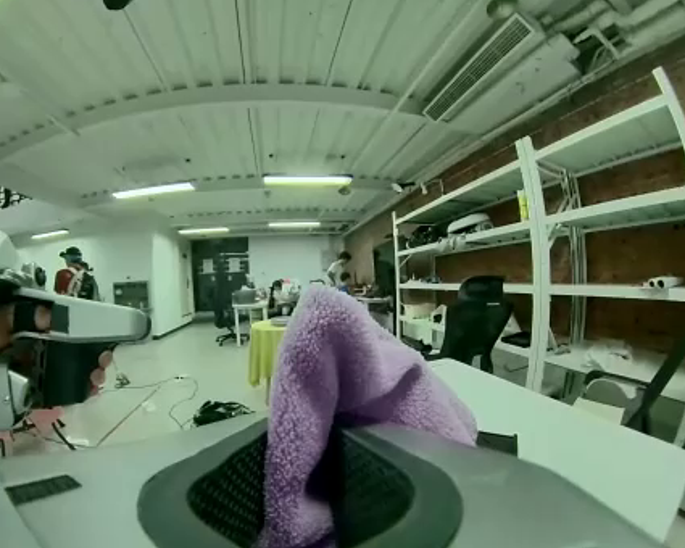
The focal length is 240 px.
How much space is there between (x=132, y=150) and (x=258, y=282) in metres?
3.754

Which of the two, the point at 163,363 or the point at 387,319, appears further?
the point at 387,319

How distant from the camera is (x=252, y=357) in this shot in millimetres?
1979

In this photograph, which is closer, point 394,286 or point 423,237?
point 423,237

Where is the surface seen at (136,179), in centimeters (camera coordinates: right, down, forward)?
(-326.0, -161.2, 298.1)

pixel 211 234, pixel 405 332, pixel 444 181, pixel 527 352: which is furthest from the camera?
pixel 211 234

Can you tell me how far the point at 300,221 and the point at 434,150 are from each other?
124.53 inches

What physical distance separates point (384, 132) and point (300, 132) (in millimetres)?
1045

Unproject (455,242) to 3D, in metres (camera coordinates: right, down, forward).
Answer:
(1.027, -0.290, 2.158)

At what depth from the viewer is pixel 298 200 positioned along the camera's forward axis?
5.054 m

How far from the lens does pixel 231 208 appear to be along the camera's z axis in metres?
5.058

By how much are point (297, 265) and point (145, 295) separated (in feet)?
11.523

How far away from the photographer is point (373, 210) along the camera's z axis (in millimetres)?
5374

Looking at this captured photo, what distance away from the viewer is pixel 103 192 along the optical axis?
3035 millimetres

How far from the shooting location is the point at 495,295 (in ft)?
4.439

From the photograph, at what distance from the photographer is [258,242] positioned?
552.6cm

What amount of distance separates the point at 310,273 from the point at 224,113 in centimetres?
410.8

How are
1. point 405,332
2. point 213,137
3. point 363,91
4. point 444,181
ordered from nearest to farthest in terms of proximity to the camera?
point 363,91, point 213,137, point 444,181, point 405,332

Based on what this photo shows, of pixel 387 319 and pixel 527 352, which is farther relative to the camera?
pixel 387 319

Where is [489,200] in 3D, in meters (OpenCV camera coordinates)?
(1.543, -0.772, 2.378)

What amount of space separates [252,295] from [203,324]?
2705 millimetres

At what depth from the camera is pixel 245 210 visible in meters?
5.245

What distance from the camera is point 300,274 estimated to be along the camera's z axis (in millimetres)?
5787
